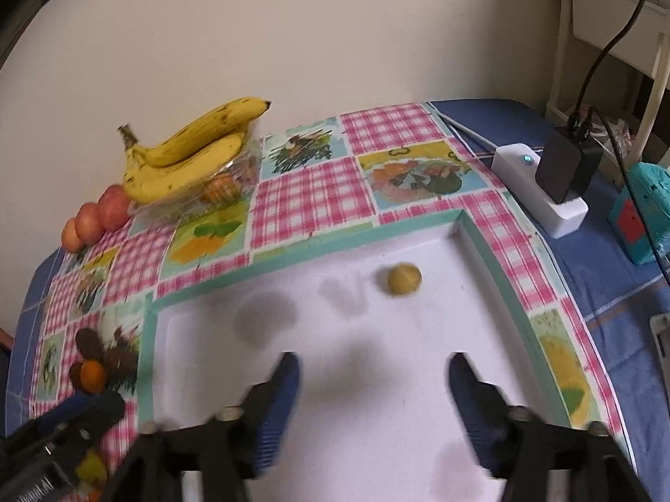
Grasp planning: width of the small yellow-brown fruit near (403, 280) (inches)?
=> 1.0 in or so.
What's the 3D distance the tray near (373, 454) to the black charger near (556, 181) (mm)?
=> Roughly 262 mm.
